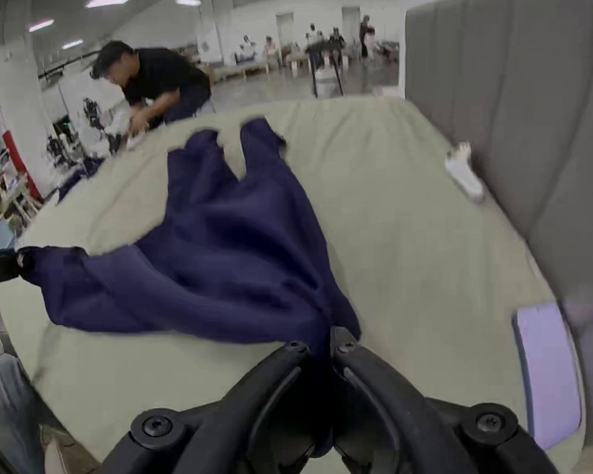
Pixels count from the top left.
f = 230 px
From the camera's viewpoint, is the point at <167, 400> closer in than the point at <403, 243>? yep
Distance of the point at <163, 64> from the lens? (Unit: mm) 917 mm
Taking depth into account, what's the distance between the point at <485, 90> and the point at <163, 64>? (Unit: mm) 1462 mm
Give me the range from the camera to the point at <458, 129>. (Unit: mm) 379 mm
